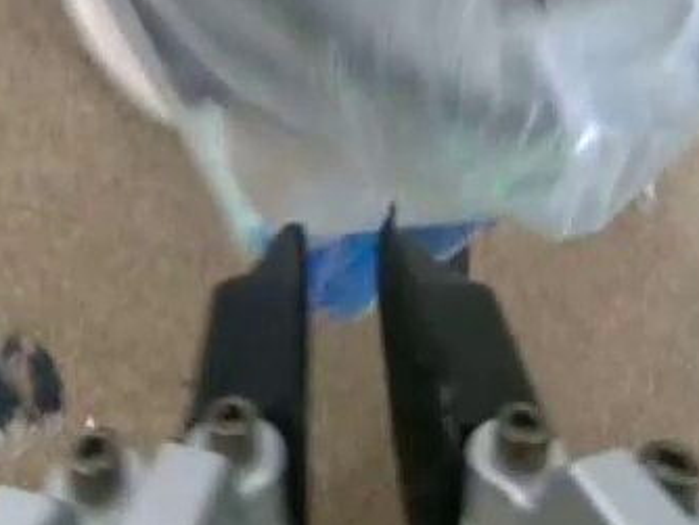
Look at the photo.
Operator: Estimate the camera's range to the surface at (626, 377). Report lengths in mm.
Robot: I'd estimate 623 millimetres.
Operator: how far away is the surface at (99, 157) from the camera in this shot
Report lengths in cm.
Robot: About 50.0 centimetres from the camera.
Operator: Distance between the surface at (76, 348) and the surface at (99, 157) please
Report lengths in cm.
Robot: It's about 11.0 centimetres.
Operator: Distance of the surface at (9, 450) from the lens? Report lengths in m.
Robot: 0.443 metres.
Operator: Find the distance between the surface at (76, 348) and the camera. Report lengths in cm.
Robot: The depth is 47.1 centimetres.
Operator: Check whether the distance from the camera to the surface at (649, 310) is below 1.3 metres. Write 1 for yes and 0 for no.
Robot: 1
